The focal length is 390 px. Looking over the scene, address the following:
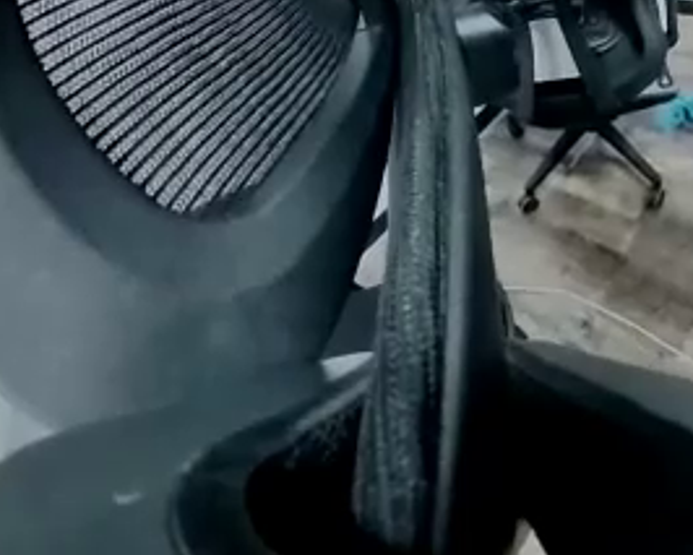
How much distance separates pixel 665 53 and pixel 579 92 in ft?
0.707

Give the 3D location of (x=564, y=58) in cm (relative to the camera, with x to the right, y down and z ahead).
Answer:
(43.9, -43.4, 62.9)

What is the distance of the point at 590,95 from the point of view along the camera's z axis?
0.664 meters

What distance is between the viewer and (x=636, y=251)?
88.0cm

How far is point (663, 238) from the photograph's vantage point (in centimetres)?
84.4

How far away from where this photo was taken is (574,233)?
40.08 inches

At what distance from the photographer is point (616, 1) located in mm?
528

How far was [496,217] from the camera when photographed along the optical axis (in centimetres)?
120.8

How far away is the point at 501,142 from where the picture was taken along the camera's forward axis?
1.341 m

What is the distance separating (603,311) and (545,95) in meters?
0.571

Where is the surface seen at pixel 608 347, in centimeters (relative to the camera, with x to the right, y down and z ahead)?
(61.5, 20.6, 84.5)

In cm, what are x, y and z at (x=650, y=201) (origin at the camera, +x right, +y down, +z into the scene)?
(85.9, -17.0, 90.0)

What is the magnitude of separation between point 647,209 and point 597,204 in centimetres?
15.0

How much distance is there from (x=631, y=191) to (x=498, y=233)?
1.429 feet

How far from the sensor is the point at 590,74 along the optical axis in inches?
24.94

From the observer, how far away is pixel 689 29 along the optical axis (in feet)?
3.220
